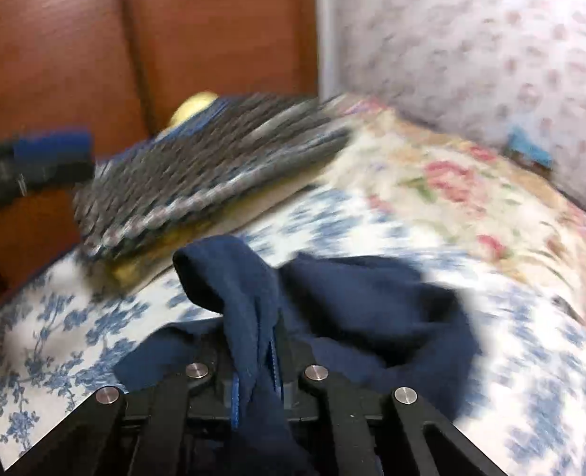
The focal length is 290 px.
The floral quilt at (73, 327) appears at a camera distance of 21 cm.
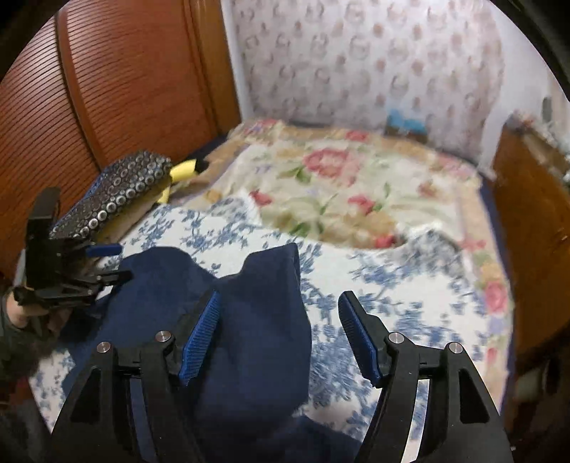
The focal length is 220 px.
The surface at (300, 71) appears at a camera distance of 147 cm.
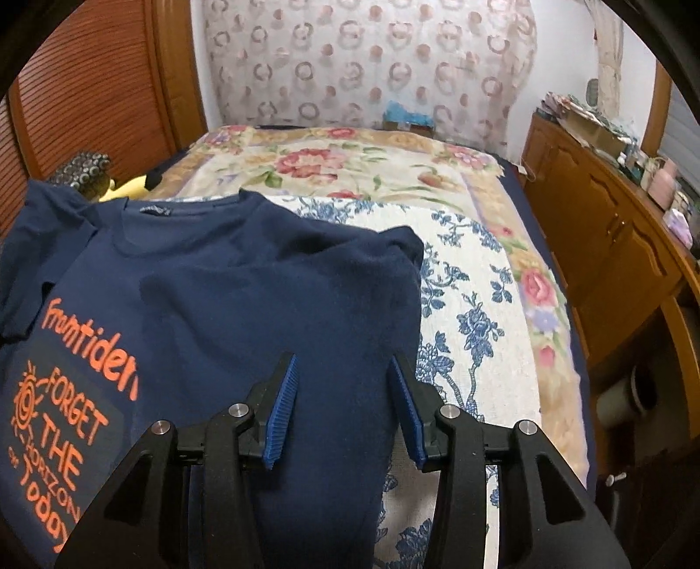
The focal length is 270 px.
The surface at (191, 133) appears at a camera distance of 160 cm.
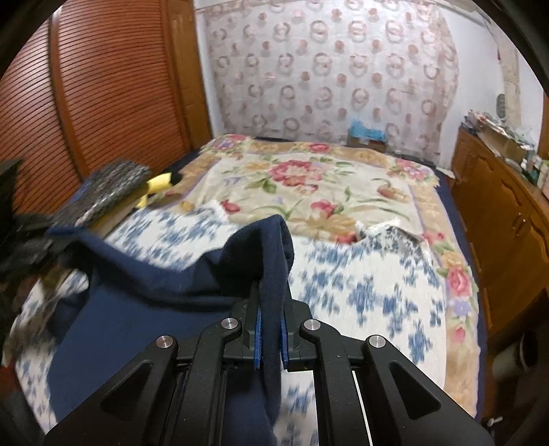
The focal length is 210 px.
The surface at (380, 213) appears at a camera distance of 70 cm.
